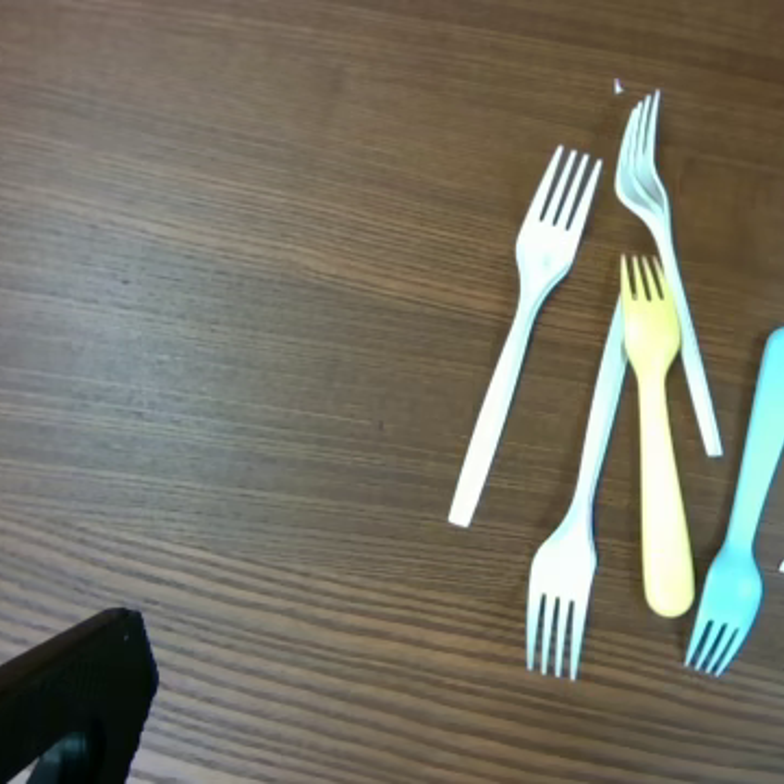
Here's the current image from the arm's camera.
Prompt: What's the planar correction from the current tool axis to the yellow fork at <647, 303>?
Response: 7.0 centimetres right, 3.1 centimetres down

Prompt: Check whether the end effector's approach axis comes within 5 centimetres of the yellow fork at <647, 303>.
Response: no

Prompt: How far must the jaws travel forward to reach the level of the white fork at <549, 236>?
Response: 24.5 centimetres

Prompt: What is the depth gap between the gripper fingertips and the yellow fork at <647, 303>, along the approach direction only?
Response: 23.0 centimetres

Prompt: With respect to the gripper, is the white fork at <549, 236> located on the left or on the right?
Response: right

